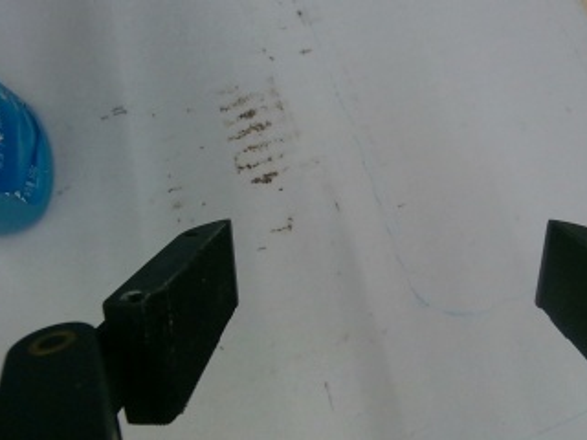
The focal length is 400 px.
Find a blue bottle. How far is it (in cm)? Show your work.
Pixel: (6, 151)
Edges: (7, 90), (7, 231)
Apparent size = 231 - 90 = 141 px
Actual size ≈ 7.7 cm
Distance from the camera = focal length · actual size / apparent size = 400 · 7.7 / 141 = 21.8 cm
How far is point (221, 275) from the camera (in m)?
0.093
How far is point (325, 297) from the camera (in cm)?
23.1
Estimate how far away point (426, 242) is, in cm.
24.4
